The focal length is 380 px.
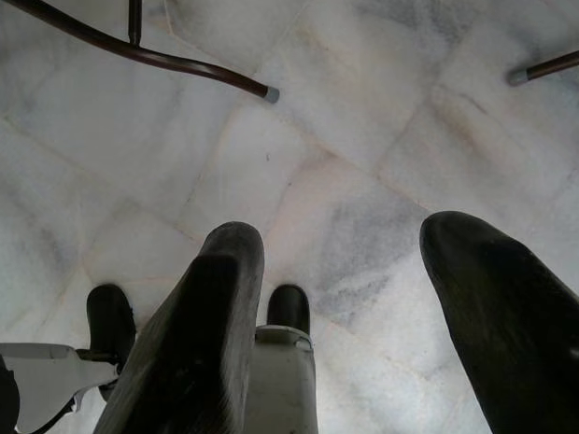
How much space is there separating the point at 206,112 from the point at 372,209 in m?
0.342

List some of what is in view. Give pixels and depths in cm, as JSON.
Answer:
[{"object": "floor", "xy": [368, 132], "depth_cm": 66.3}]

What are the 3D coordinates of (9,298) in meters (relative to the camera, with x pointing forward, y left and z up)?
(0.671, 0.495, -0.144)

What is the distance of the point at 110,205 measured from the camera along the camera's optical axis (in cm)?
67.2

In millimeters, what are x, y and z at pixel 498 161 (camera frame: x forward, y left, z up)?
(653, -368, 97)

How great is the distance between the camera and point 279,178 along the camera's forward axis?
664mm

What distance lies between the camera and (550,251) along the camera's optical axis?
643 mm

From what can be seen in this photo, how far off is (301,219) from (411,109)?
278 millimetres

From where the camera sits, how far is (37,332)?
665 millimetres

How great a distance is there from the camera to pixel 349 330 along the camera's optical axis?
644 millimetres

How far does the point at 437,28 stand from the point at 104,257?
72.5cm

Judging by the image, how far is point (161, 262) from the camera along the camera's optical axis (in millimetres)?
663

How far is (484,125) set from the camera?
658 mm

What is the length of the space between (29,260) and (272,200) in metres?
0.446

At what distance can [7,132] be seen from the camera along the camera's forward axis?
0.689 m
